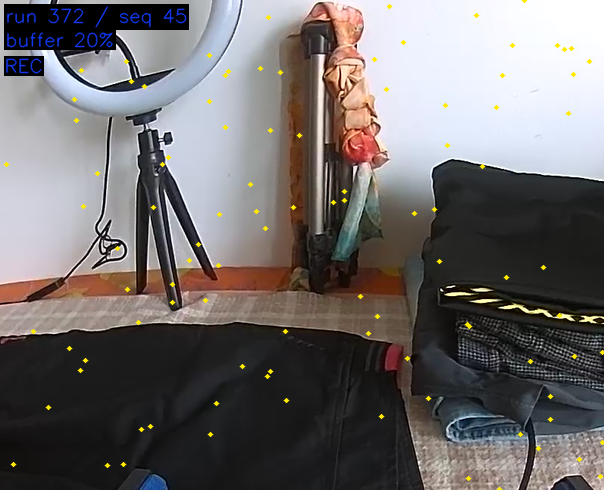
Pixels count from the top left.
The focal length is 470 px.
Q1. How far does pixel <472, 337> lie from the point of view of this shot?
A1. 0.324 meters

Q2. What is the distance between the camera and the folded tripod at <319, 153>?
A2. 0.483 meters

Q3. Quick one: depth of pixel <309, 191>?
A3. 0.498 meters

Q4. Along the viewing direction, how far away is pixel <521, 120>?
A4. 0.499 meters

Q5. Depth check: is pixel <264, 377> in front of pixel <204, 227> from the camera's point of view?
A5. Yes

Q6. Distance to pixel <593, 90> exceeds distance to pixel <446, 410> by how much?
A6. 0.158 meters

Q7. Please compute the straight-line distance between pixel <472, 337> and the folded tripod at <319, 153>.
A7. 0.252 meters

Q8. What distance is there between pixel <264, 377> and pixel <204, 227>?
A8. 0.295 meters

